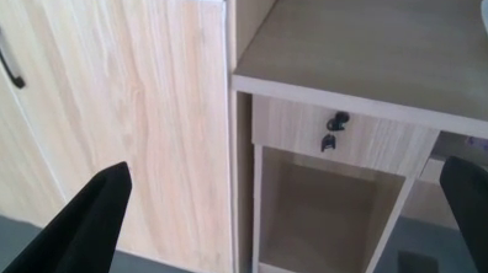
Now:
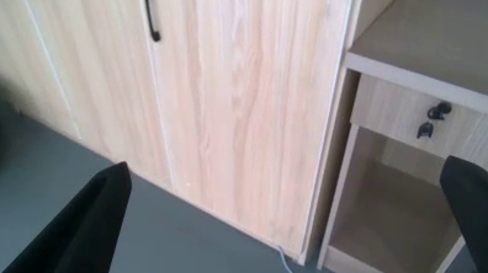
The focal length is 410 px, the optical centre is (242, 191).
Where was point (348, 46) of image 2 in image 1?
[232, 68]
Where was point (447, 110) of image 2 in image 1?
[345, 119]
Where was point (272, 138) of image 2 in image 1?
[176, 171]
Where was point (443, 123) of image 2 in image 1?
[344, 133]
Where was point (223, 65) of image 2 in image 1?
[103, 104]
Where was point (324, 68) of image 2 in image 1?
[213, 93]
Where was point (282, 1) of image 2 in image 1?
[151, 30]
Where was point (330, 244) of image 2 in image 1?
[261, 261]
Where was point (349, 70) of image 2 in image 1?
[239, 93]
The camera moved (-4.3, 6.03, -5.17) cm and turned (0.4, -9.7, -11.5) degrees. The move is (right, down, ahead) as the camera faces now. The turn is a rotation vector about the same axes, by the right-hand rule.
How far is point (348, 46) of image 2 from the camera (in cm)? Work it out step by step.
In image 1: (232, 68)
Lens distortion: small
Corrected for the turn = (232, 68) rotated by (-0.4, 9.7, 11.5) degrees = (326, 77)
Shift in y = 77 - 46 = 31 px
Pixels from centre = 77 - 191 = -114 px
Depth = (focal length * move down - pixels from centre * move ahead) / shift = (410 * 6.03 - (-114) * (-5.17)) / 31 = (2472.3 - 589.38) / 31 = 1882.92 / 31 = 60.7 cm
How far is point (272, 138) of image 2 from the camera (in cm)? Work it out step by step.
In image 1: (176, 171)
Lens distortion: small
Corrected for the turn = (176, 171) rotated by (-0.4, 9.7, 11.5) degrees = (250, 168)
Shift in y = 168 - 138 = 30 px
Pixels from centre = 168 - 191 = -23 px
Depth = (focal length * move down - pixels from centre * move ahead) / shift = (410 * 6.03 - (-23) * (-5.17)) / 30 = (2472.3 - 118.91) / 30 = 2353.39 / 30 = 78.4 cm
